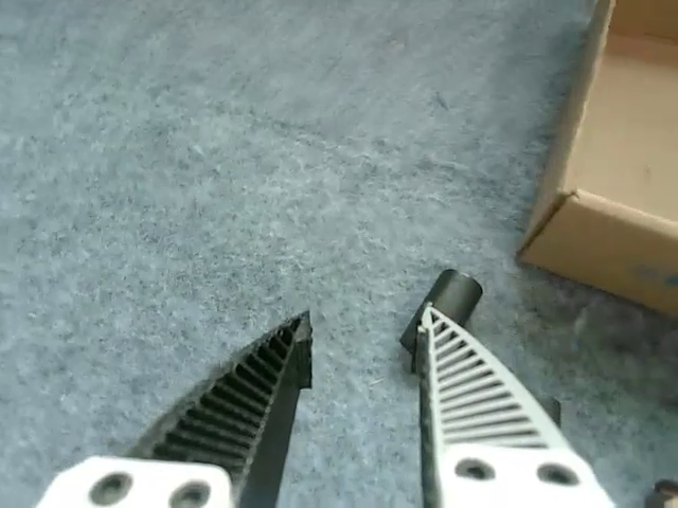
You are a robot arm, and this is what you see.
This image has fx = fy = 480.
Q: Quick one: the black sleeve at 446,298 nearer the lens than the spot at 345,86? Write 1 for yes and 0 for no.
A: 1
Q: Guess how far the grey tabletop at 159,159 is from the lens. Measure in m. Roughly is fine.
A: Estimated at 0.23 m.
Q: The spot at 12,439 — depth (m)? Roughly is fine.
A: 0.18 m, roughly.
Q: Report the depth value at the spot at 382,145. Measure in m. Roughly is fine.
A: Somewhere near 0.23 m.
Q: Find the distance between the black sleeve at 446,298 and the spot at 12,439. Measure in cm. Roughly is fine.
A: 17 cm or so.
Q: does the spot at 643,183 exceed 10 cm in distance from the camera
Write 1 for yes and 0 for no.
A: 1
